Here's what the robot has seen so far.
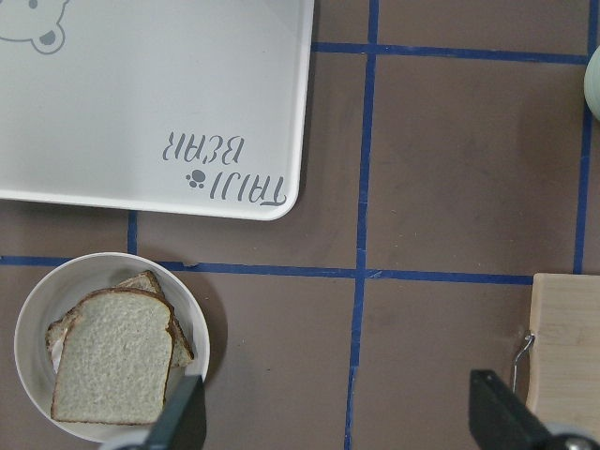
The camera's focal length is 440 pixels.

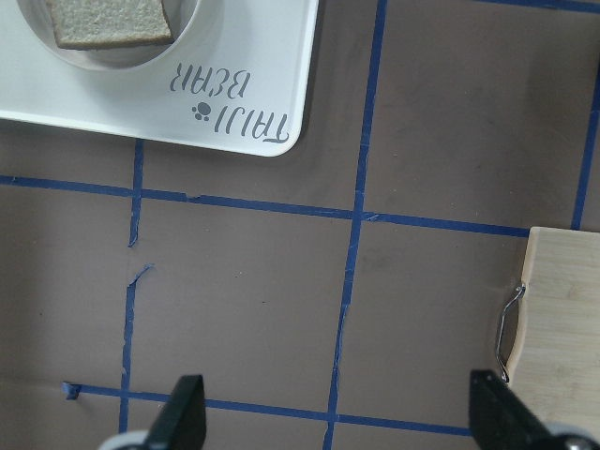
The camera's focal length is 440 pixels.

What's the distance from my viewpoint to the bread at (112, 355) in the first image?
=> about 43.0 centimeters
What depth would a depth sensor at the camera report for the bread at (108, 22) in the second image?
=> about 42.8 centimeters
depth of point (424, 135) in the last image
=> about 46.4 centimeters
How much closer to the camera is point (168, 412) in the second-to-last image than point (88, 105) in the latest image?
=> 35.0 centimeters
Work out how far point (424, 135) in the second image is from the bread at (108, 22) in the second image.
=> about 34.0 centimeters
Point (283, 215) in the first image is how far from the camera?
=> about 45.4 centimeters
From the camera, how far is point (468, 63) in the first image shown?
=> about 45.9 centimeters
